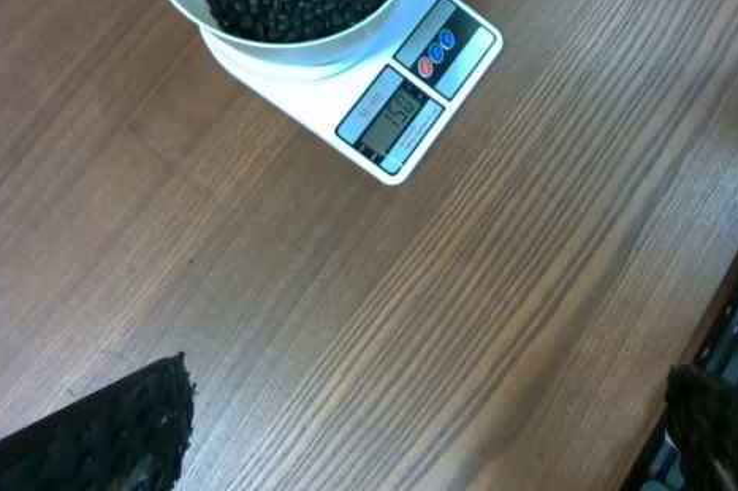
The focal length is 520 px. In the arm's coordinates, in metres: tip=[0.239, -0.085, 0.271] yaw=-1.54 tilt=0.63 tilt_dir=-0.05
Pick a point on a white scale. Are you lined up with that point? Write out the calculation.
White scale: pixel (379, 108)
Going straight down, the gripper lands at: (415, 318)
Gap right in the picture ≈ -0.029 m
Gap up in the picture ≈ 0.153 m
Picture right, in the arm's axes = (cos(yaw), sin(yaw)) = (cos(-1.54), sin(-1.54)) = (0.031, -1.000)
Picture up, in the arm's axes = (-sin(yaw), cos(yaw)) = (1.000, 0.031)
Move = gap right * picture right + gap up * picture up = -0.029 * (0.031, -1.000) + 0.153 * (1.000, 0.031) = (0.152, 0.034) m
Goal = tip + move = (0.239, -0.085) + (0.152, 0.034) = (0.391, -0.051) m
Distance to move = sqrt(0.152^2 + 0.034^2) = 0.156 m
Lined up (within 0.02 m)? 0.156 >= 0.02, so no
